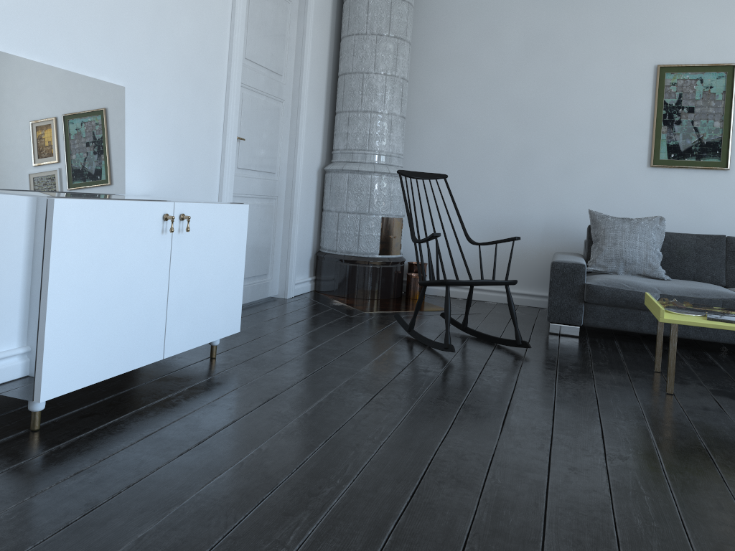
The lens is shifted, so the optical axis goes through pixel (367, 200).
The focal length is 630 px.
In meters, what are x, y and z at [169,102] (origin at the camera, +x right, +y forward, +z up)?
(-1.03, 3.29, 0.51)

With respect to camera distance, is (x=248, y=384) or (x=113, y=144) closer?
(x=248, y=384)

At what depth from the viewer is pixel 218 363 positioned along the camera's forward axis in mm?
2884

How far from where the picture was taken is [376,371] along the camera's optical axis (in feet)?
9.66

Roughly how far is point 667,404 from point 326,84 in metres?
3.59

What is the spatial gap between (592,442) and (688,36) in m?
3.90

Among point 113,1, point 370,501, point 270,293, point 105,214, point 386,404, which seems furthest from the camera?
point 270,293

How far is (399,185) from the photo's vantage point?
519cm

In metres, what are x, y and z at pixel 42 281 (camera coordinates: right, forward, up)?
(-0.97, 1.89, -0.24)

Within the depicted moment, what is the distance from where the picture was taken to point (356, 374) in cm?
286

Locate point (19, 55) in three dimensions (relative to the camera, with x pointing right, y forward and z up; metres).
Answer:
(-1.32, 2.39, 0.55)

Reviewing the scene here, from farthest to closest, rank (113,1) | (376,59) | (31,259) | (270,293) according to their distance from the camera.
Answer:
(376,59) > (270,293) > (113,1) > (31,259)

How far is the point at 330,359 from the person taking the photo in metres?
3.10

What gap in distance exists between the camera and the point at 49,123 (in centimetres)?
252

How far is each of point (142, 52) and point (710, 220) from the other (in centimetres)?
427

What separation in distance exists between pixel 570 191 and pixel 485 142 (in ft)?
2.68

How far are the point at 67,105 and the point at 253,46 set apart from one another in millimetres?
1772

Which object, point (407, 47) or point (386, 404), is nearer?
point (386, 404)

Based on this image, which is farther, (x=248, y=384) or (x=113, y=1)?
(x=113, y=1)

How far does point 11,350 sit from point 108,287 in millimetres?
338

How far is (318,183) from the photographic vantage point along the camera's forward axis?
5.31 metres

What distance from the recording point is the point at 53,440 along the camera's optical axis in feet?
6.28

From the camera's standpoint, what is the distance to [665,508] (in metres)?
1.75
